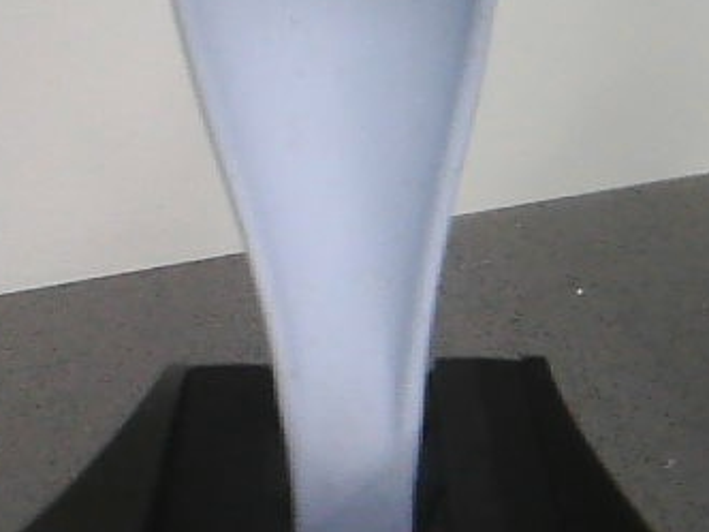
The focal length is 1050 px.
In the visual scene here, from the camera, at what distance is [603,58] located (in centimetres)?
71.0

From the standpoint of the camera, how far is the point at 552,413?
3.96 inches

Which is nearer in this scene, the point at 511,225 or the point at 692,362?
the point at 692,362

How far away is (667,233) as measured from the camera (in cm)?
70.4

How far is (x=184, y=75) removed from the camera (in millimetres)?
654

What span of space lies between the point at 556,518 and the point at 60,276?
656 mm

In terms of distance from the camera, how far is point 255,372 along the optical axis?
0.351 ft

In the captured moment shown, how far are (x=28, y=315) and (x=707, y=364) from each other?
1.356 ft

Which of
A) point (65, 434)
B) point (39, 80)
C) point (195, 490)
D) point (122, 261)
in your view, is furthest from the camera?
point (122, 261)

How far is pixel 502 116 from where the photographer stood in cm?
71.7

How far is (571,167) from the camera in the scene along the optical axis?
2.457 feet

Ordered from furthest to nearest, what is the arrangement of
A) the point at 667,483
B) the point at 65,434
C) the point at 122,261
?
the point at 122,261 → the point at 65,434 → the point at 667,483

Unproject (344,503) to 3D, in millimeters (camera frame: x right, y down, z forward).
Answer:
(-1, 21, 98)

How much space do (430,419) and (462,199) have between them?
2.130 ft

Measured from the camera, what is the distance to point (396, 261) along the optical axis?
104 mm

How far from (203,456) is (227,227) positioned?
2.043 feet

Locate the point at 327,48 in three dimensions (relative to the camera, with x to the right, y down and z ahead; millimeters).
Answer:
(-3, -23, 109)

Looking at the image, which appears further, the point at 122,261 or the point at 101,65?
the point at 122,261

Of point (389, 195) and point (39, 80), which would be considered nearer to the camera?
point (389, 195)

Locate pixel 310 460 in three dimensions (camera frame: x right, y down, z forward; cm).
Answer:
(-0.4, 1.8, 9.8)

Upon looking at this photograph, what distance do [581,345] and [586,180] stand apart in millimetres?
184

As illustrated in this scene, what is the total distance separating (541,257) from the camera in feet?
2.276
